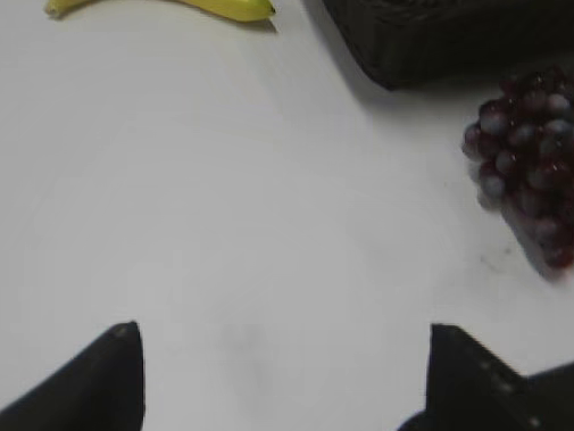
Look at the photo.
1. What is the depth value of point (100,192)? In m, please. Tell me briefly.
Point (100,192) has a depth from the camera of 0.359m.
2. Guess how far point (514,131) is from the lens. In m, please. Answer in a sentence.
From where the picture was taken, point (514,131) is about 0.366m away.
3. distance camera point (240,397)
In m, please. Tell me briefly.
The scene depth at point (240,397) is 0.303m.
